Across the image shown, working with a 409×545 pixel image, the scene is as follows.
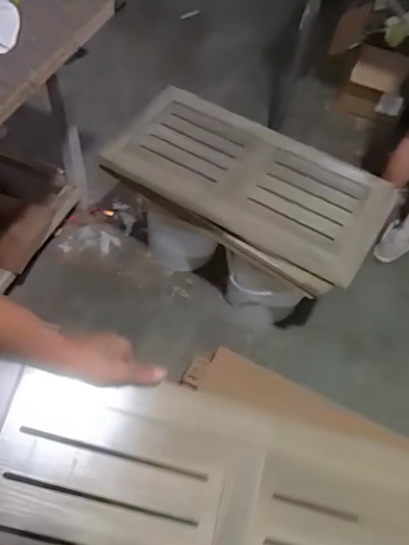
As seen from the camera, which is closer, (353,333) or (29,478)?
(29,478)

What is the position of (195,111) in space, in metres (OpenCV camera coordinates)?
(-0.028, -0.481, 1.410)

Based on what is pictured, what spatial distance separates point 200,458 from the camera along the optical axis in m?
0.62

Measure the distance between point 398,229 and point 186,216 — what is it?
32.25 inches

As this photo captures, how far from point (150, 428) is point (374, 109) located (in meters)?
1.93

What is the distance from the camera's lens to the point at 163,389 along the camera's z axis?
25.21 inches

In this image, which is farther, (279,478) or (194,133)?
(194,133)

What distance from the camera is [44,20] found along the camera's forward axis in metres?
1.06

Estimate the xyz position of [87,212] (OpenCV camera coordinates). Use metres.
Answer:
(-0.449, -0.228, 1.759)

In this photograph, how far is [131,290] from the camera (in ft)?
5.36

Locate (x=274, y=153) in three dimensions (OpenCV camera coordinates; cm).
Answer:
(19.9, -33.7, 135.1)

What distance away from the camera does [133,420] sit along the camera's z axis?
24.17 inches

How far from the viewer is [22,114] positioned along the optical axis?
170.1 cm

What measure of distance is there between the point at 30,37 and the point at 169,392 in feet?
2.87

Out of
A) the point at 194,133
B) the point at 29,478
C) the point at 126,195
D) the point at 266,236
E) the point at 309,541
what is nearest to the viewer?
the point at 29,478

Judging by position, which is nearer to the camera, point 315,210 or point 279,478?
point 279,478

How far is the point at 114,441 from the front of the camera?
0.59m

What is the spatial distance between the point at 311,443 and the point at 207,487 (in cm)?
16.9

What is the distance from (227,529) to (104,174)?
1.47 m

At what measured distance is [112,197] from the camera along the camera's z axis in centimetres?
180.1

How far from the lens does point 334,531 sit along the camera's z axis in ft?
2.08

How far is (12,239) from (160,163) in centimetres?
64.2

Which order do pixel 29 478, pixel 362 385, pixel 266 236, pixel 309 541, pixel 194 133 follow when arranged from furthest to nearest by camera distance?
1. pixel 362 385
2. pixel 194 133
3. pixel 266 236
4. pixel 309 541
5. pixel 29 478
